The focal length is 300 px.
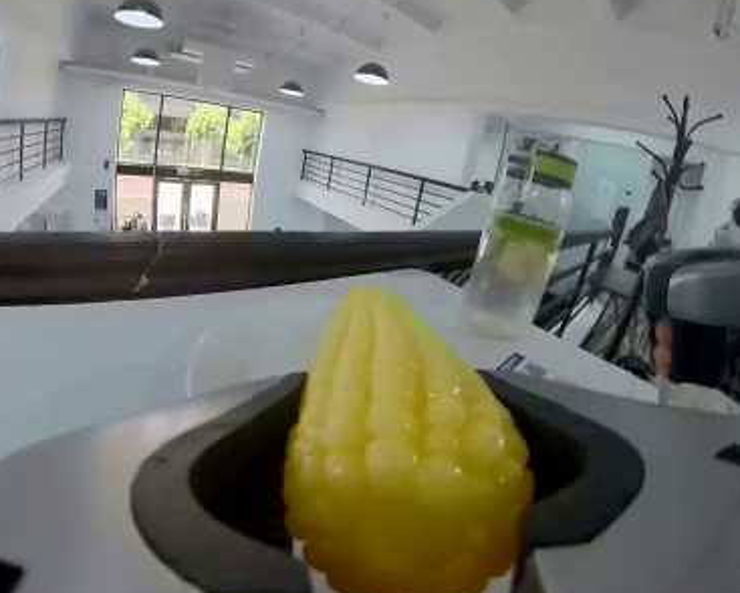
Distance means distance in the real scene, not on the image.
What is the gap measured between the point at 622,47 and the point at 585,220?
2.802 m

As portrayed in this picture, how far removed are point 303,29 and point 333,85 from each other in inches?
68.05

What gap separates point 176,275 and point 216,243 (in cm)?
5.7

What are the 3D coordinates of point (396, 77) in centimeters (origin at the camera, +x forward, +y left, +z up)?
(459.1, -45.6, 395.2)

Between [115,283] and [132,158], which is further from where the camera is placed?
[132,158]

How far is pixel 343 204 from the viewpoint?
240.40 inches

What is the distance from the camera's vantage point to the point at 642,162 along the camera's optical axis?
341.6 cm

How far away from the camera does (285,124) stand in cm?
612.4

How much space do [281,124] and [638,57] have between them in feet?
22.160

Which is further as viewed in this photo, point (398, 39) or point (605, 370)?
point (398, 39)

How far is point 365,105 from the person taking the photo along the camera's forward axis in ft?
17.489

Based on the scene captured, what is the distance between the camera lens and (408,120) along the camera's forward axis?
15.694 feet

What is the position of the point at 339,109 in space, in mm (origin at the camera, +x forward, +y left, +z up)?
(5832, 712, 4055)

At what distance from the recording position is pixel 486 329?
0.857 feet

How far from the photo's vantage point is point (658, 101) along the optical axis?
2.125 metres

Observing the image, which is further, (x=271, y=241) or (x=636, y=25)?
(x=636, y=25)

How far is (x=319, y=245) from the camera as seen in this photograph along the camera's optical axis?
40.2cm
